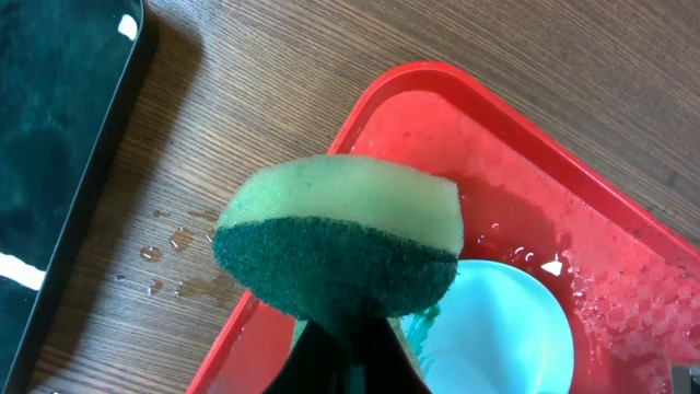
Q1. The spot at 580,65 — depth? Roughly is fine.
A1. approximately 0.23 metres

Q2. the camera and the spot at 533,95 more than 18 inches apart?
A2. nope

